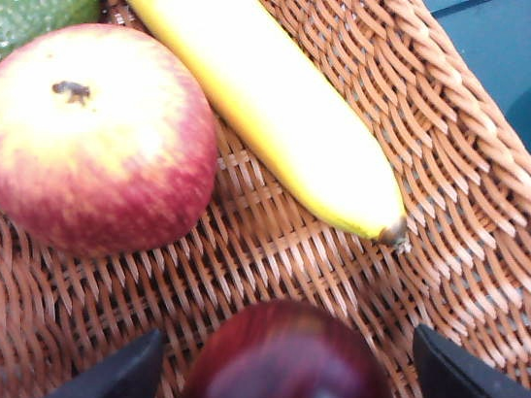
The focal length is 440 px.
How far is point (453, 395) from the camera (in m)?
0.097
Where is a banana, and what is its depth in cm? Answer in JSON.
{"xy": [257, 78], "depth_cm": 15.5}
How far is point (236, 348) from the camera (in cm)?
11.0
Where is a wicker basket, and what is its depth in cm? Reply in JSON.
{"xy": [494, 272], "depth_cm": 14.7}
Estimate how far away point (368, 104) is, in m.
0.175
